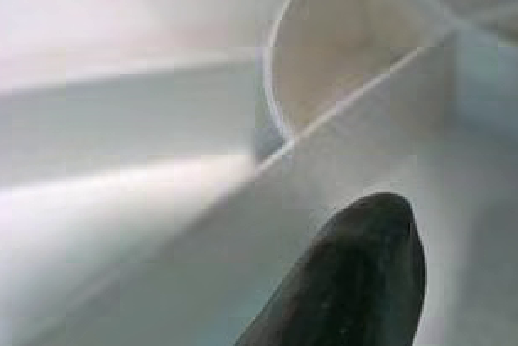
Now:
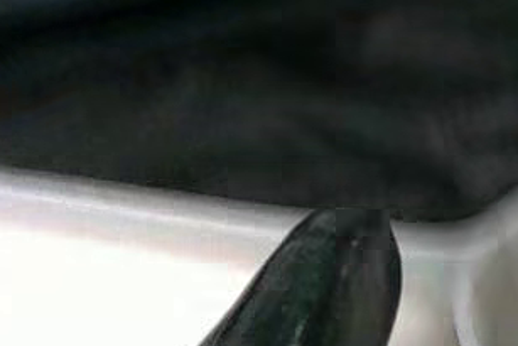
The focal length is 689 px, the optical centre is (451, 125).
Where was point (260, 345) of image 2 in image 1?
on the gripper
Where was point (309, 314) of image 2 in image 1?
on the gripper
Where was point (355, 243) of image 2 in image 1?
on the gripper
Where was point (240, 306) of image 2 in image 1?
on the gripper
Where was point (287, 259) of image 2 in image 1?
on the gripper
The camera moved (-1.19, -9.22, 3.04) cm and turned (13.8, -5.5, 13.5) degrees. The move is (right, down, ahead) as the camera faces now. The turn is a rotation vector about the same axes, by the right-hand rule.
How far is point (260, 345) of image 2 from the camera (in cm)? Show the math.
Same point in image 1: it moves with the camera, so can't triangulate
Depth by eye ≈ 6.6 cm
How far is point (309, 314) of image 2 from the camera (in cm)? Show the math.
Same point in image 1: it moves with the camera, so can't triangulate
Depth by eye ≈ 6.9 cm
